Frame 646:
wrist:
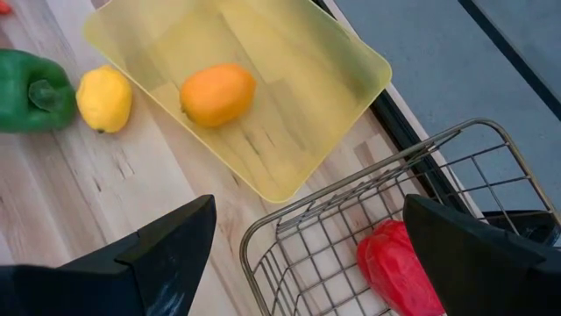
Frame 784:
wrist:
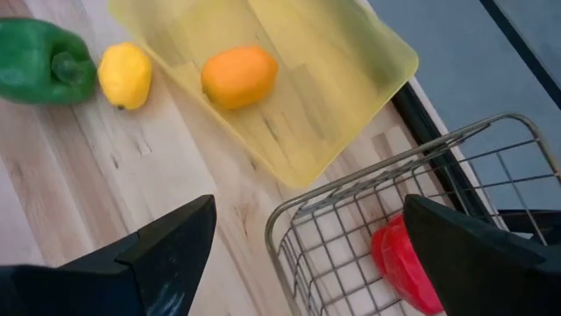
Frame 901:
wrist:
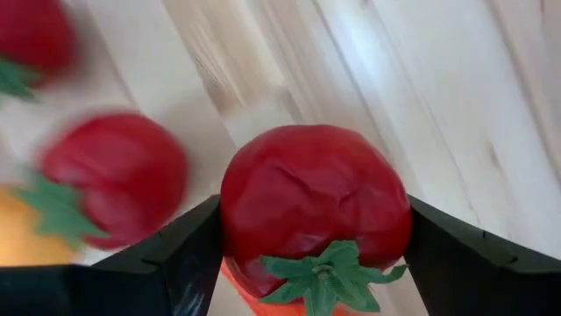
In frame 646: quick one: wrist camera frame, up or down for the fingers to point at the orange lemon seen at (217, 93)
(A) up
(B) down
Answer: A
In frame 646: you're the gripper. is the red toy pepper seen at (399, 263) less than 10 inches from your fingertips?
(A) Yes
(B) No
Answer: A
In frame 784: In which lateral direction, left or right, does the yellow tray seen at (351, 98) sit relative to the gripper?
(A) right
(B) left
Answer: A
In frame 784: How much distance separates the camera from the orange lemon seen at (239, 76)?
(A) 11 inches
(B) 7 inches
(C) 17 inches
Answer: A
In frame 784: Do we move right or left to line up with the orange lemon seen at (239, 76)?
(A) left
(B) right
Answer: A
